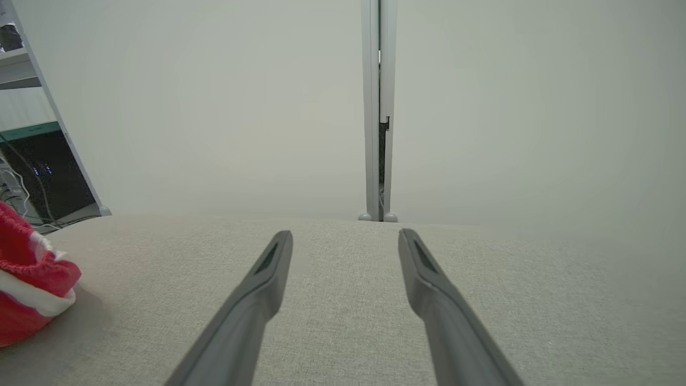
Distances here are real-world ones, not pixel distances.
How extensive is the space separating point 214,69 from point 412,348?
2.481 ft

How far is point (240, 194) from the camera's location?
2.688ft

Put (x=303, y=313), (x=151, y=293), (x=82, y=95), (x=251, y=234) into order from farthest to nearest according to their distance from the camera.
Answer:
(x=82, y=95) > (x=251, y=234) > (x=151, y=293) > (x=303, y=313)

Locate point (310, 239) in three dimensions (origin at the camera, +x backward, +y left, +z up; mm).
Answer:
(-405, 48, -40)

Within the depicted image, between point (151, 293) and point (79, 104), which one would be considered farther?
point (79, 104)

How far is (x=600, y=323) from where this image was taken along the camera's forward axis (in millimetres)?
244

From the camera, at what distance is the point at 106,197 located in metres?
0.94

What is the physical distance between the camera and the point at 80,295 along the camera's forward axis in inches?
12.29

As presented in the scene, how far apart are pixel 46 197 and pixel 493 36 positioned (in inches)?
83.68

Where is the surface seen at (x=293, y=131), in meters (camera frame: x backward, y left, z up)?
(-0.698, 0.128, 0.217)

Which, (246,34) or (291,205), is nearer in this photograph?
(246,34)

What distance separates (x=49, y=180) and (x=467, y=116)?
2053 millimetres

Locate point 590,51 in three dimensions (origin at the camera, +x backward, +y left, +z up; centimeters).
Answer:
(-50.1, -49.9, 32.6)

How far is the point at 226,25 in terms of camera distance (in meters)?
0.61

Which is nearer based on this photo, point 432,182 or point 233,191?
point 432,182

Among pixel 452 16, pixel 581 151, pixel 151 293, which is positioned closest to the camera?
pixel 151 293

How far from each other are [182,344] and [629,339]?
413mm

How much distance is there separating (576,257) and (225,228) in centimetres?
53.3

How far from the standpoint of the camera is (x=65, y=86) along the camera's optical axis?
76.5cm

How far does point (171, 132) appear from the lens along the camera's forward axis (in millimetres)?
768

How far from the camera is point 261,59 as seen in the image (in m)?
0.64

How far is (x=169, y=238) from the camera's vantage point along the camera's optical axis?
434 mm

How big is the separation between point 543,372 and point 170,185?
99.1 cm
